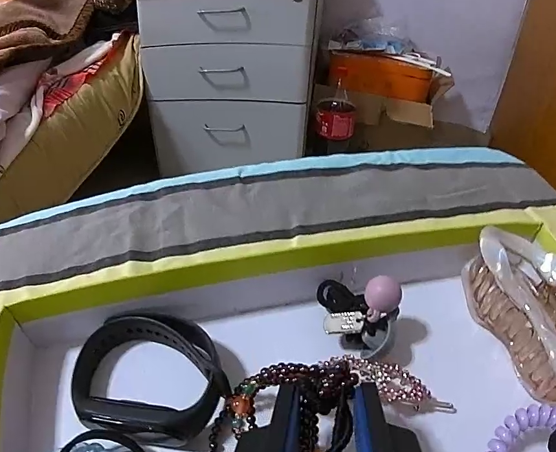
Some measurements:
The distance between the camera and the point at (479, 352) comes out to 16.0cm.
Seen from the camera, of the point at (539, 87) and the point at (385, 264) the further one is the point at (539, 87).
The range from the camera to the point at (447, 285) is 18.9cm.
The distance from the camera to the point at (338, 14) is 109.8cm.
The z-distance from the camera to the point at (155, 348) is 16.1cm.
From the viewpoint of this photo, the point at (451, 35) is 108.4cm away.
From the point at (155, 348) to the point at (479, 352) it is 14.7cm.
